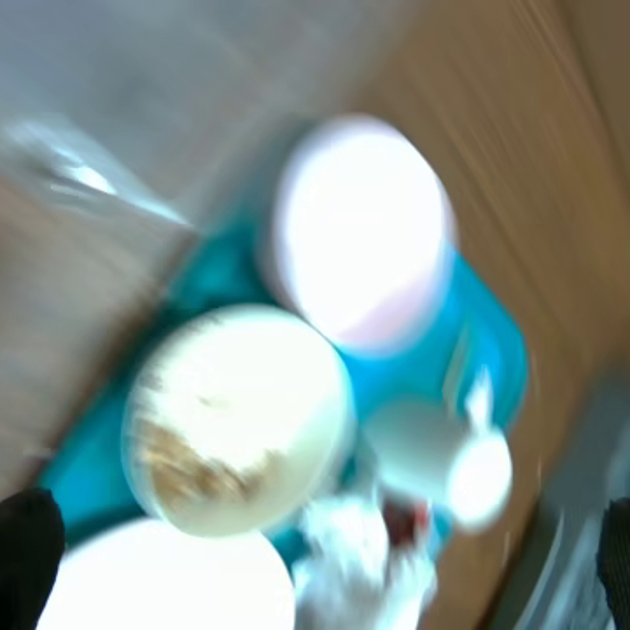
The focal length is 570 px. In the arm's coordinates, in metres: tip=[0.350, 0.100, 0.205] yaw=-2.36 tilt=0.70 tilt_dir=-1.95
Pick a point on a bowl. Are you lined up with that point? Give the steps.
Bowl: pixel (244, 382)
Going straight down, the gripper lands at: (46, 314)
Gap right in the image ≈ 0.093 m
Gap up in the image ≈ -0.046 m
Image right, in the arm's axes = (cos(yaw), sin(yaw)) = (cos(-2.36), sin(-2.36)) = (-0.710, -0.704)
Image up, in the arm's axes = (-sin(yaw), cos(yaw)) = (0.704, -0.710)
Move = gap right * image right + gap up * image up = 0.093 * (-0.710, -0.704) + (-0.046) * (0.704, -0.710) = (-0.098, -0.033) m
Goal = tip + move = (0.350, 0.100) + (-0.098, -0.033) = (0.252, 0.067) m
Distance to move = sqrt((-0.098)^2 + (-0.033)^2) = 0.103 m
Lined up (within 0.02 m)? 0.103 >= 0.02, so no
